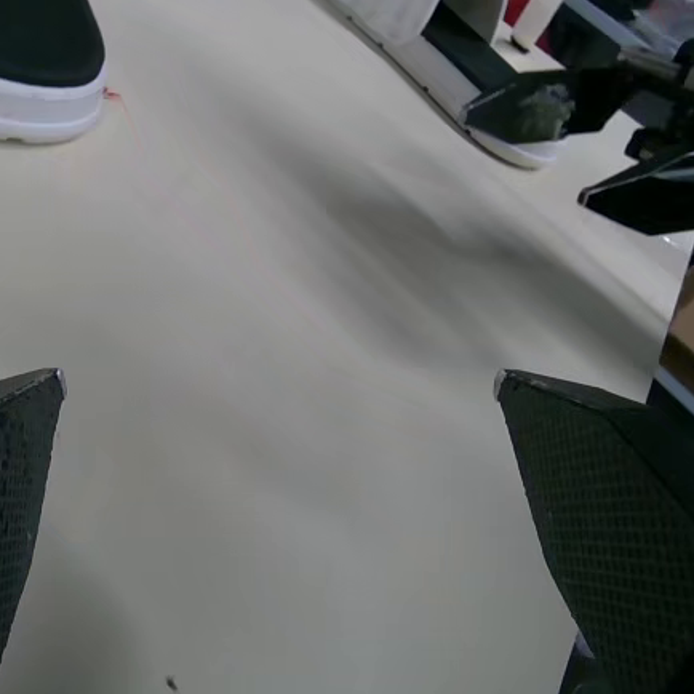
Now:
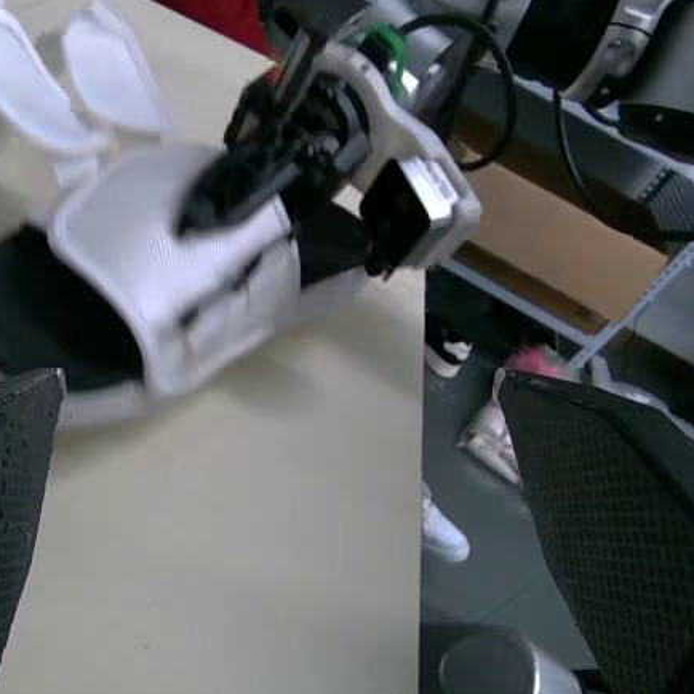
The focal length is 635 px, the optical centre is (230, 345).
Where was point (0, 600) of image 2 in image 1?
on the gripper
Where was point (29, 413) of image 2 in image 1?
on the gripper
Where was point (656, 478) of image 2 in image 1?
on the gripper
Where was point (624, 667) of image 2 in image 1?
on the gripper
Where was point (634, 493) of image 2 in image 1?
on the gripper
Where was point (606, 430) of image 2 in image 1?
on the gripper
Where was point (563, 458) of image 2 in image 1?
on the gripper
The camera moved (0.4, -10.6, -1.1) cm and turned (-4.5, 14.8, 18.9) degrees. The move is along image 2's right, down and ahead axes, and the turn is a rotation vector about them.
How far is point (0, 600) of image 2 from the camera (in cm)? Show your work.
Match in image 1: it moves with the camera, so can't triangulate
Estimated depth ≈ 7.5 cm
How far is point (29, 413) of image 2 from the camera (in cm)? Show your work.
Match in image 1: it moves with the camera, so can't triangulate
Estimated depth ≈ 8.7 cm
